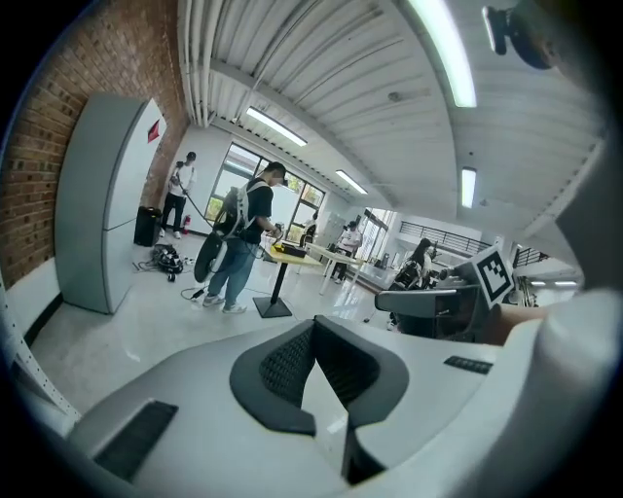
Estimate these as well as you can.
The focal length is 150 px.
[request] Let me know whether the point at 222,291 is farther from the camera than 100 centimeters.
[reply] Yes
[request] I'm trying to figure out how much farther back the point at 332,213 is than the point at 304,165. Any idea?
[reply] My estimate is 84 centimeters.
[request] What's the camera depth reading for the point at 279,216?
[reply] Looks like 444 centimeters.
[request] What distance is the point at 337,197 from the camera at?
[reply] Depth: 524 centimeters.
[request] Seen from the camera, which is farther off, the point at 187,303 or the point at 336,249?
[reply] The point at 336,249 is further away.
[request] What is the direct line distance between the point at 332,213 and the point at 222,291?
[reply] About 413 centimeters apart.
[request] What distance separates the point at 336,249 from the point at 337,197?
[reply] Close to 282 centimeters.
